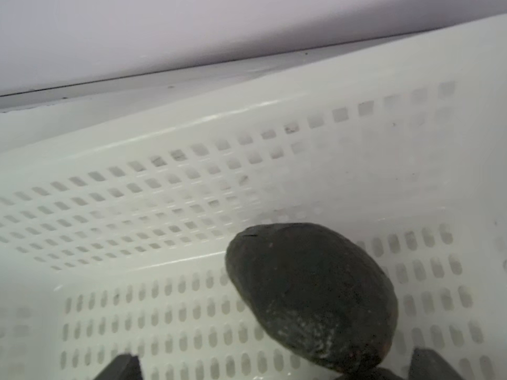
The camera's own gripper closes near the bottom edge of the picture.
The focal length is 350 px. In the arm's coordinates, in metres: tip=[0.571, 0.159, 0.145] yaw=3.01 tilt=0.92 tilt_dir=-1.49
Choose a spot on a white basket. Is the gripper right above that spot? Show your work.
White basket: at (155, 146)
Spot straight below the gripper: (309, 356)
Gap right in the picture ≈ -0.057 m
Gap up in the picture ≈ 0.080 m
Picture right, in the arm's axes = (cos(yaw), sin(yaw)) = (cos(3.01), sin(3.01)) = (-0.991, 0.131)
Picture up, in the arm's axes = (-sin(yaw), cos(yaw)) = (-0.131, -0.991)
Move = gap right × picture right + gap up × picture up = -0.057 × (-0.991, 0.131) + 0.080 × (-0.131, -0.991) = (0.046, -0.087) m
Goal = tip + move = (0.571, 0.159) + (0.046, -0.087) = (0.617, 0.072) m
Distance to move = √(0.046² + (-0.087)²) = 0.098 m
Lined up (within 0.02 m)? 0.098 ≥ 0.02, so no
